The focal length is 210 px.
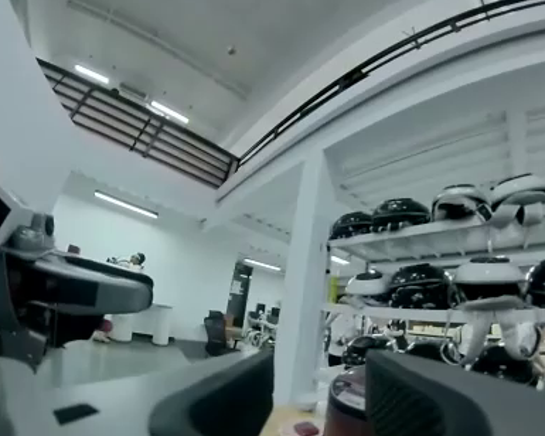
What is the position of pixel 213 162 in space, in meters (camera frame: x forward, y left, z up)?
(3.991, 1.108, 1.032)

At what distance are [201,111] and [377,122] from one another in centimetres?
609.4

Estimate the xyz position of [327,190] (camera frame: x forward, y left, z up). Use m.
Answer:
(1.624, -0.423, 0.221)

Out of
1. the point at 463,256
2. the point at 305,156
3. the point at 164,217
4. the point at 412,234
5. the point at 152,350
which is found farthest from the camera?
the point at 164,217

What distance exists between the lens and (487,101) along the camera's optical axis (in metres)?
0.825

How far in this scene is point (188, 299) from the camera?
4363 millimetres

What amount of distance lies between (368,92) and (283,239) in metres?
3.419

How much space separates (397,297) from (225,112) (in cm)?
641.1

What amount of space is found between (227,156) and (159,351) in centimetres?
372.6

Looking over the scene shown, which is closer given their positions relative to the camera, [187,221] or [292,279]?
[292,279]

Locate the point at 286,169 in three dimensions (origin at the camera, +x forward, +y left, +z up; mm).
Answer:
(2105, -131, 483)

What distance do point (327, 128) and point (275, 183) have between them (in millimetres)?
852

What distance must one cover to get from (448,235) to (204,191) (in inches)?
144.66

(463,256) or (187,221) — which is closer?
(463,256)

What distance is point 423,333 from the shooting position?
4.101 meters

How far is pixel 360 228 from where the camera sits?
126.6cm

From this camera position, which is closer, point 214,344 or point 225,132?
point 214,344

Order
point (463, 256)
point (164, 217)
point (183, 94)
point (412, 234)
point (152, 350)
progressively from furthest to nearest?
1. point (183, 94)
2. point (164, 217)
3. point (152, 350)
4. point (463, 256)
5. point (412, 234)

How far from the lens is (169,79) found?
5190 millimetres

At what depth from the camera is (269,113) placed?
4554mm

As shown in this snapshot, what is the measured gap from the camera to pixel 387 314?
0.870m

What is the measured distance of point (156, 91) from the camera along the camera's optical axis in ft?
18.363

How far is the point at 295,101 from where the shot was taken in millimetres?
4138
